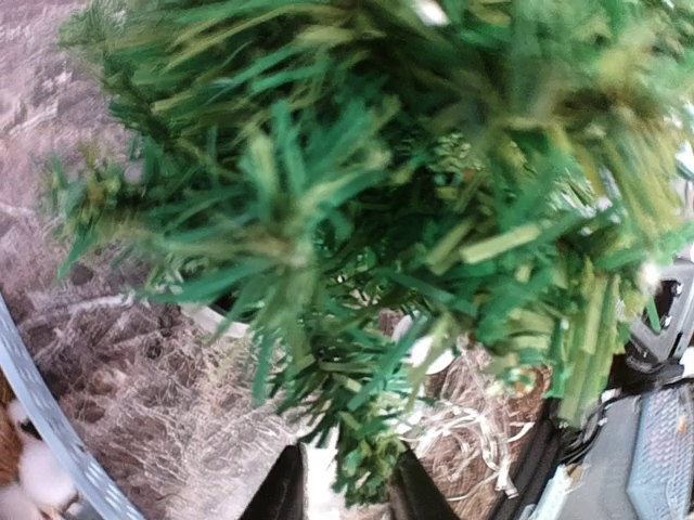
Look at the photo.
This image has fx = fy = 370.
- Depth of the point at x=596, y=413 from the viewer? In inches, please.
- The camera is 15.7 in from the point at x=596, y=413.
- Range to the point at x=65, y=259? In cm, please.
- Roughly 19.0 cm.
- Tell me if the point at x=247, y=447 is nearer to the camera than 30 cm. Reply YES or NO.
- YES.
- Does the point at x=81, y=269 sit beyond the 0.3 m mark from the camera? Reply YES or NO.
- NO.
